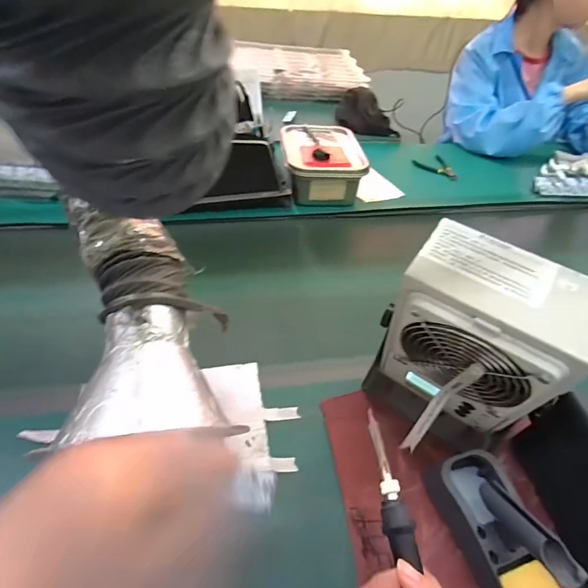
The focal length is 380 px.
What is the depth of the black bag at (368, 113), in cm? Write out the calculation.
Edges: (345, 92), (399, 136)
Real span: about 20.8 cm
Apparent span = sqrt((399 - 345)^2 + (136 - 92)^2) = 70 px
Depth = focal length * real span / apparent span = 380 * 20.8 / 70 = 112.9 cm
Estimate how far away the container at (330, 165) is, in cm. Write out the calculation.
Edges: (285, 162), (369, 162)
Real span: about 18.8 cm
Apparent span = 369 - 285 = 84 px
Depth = focal length * real span / apparent span = 380 * 18.8 / 84 = 85.0 cm
